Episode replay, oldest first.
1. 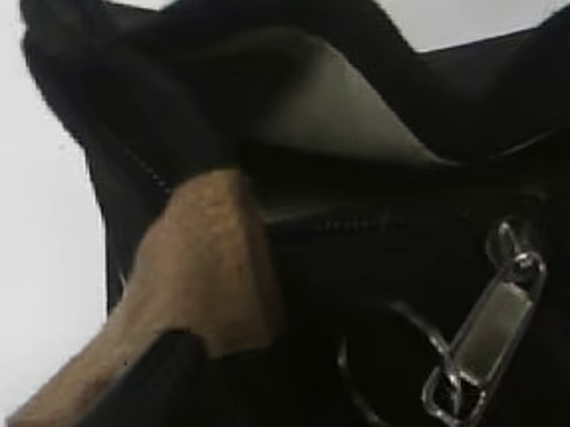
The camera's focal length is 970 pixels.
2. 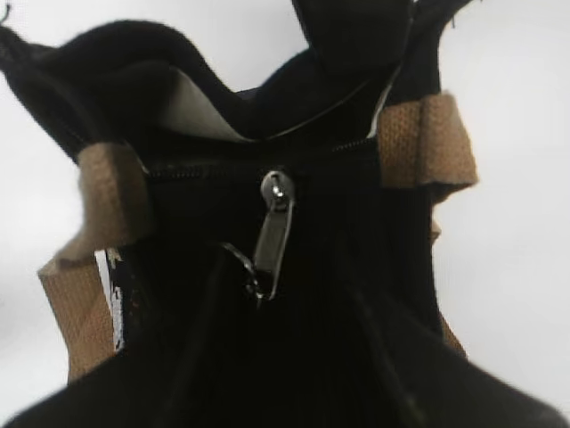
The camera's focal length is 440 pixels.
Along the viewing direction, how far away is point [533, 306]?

34.4cm

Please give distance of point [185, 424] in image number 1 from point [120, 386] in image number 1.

0.8cm

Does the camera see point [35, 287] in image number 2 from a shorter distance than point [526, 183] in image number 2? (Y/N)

Y

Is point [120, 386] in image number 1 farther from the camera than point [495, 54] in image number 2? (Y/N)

N

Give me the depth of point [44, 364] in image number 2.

27.1cm

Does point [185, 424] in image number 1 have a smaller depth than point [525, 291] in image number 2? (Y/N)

Y

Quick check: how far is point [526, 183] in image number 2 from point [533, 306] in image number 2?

9.8cm

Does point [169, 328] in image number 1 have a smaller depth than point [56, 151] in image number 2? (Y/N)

Y

